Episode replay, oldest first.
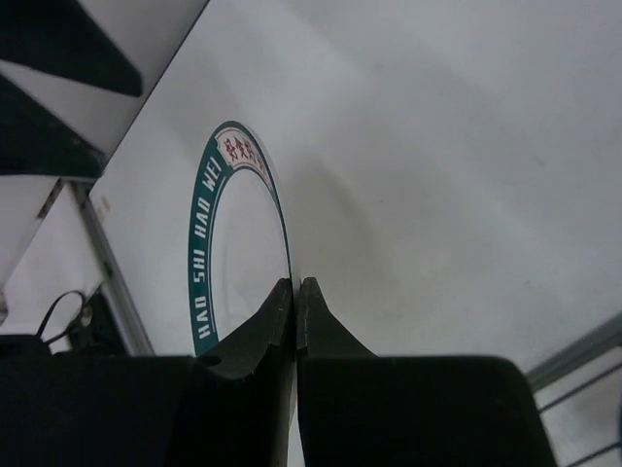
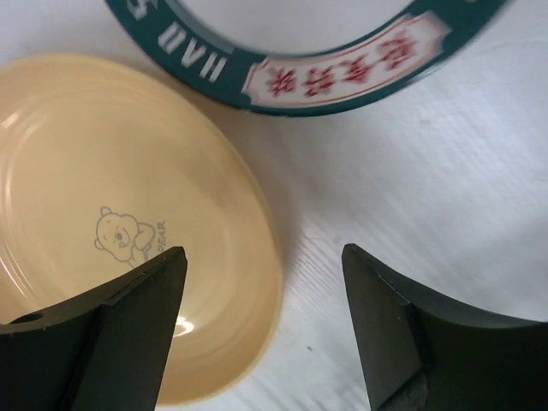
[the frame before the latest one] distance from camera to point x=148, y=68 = 56.1 centimeters
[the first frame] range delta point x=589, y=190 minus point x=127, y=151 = -28.1 centimeters
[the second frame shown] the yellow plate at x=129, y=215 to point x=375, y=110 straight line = 14.0 centimeters
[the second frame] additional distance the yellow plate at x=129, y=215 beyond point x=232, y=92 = 4.7 centimeters
